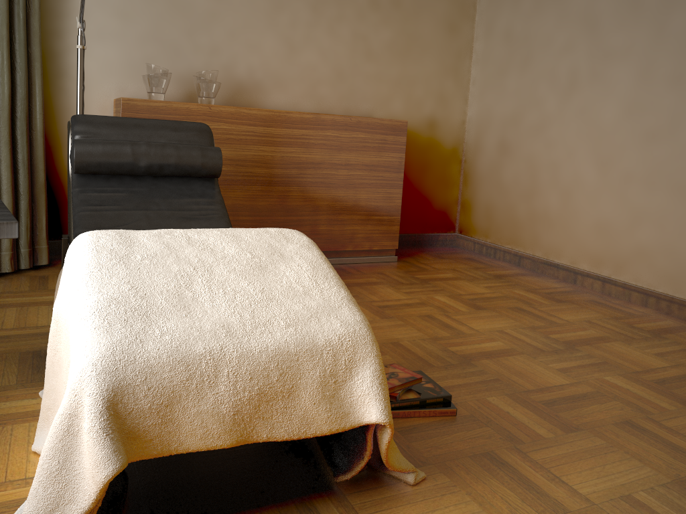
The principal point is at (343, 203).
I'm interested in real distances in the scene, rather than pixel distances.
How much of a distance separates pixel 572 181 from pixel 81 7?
9.05ft

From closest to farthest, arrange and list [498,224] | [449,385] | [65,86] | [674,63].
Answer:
[449,385]
[674,63]
[65,86]
[498,224]

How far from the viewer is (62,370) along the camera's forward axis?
1.33 meters

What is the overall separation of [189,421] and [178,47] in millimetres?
2775

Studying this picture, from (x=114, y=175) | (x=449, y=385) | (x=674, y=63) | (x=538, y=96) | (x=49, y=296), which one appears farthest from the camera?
(x=538, y=96)

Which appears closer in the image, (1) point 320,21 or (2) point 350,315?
(2) point 350,315

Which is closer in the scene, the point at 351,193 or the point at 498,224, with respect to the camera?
the point at 351,193

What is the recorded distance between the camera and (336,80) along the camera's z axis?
12.8 ft

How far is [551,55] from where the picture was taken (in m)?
3.66

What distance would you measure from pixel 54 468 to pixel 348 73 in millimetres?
3233

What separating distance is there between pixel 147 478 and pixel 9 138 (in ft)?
6.86

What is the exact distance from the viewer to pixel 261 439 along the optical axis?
115cm

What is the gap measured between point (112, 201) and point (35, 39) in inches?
49.3

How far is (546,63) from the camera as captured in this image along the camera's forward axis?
3.70m

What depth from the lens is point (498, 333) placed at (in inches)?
97.7

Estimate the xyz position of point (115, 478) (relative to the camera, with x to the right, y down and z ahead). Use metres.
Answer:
(-0.47, 0.57, 1.23)

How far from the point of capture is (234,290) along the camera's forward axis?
1305 millimetres

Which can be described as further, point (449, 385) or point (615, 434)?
point (449, 385)

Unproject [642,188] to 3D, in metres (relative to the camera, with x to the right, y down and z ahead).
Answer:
(1.57, -0.08, 3.10)

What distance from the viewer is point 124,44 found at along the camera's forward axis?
130 inches

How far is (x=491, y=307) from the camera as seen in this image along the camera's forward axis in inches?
113

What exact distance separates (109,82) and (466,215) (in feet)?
8.51

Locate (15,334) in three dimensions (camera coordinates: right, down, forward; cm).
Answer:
(-117, 47, 212)
